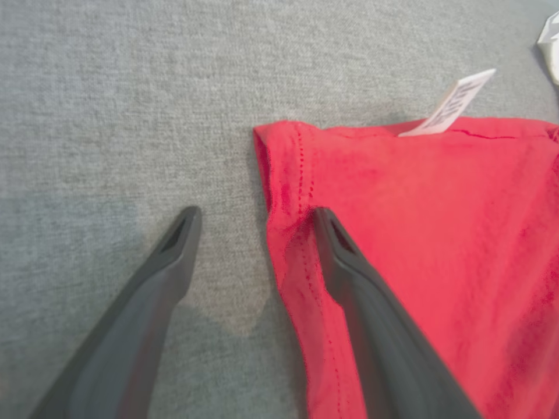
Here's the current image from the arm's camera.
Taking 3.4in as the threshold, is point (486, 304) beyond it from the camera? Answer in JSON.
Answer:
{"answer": true}
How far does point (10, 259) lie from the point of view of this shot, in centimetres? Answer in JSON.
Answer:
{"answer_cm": 6.6}
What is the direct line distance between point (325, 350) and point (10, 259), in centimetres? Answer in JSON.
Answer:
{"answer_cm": 10.1}
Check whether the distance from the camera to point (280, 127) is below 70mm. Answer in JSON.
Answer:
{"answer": false}
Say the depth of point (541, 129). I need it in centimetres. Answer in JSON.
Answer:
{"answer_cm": 18.3}
